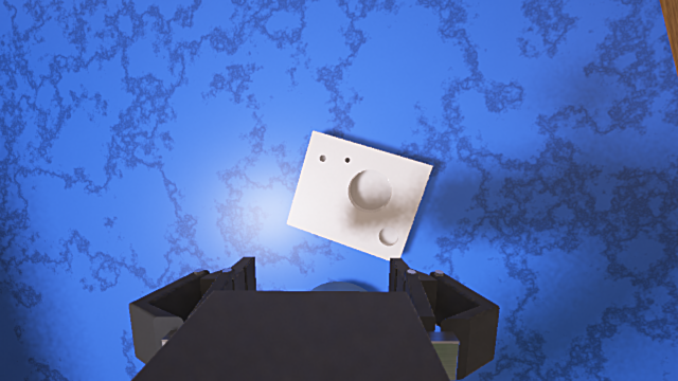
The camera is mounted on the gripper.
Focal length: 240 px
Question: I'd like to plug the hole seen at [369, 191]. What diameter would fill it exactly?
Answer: 4.3 cm

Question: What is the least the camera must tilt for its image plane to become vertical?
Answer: 79°

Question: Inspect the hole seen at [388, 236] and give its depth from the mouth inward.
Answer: 0.8 cm

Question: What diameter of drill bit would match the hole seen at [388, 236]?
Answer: 1.9 cm

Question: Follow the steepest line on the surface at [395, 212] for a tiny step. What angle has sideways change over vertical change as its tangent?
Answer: 90°

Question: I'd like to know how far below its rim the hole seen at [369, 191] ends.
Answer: 1.8 cm

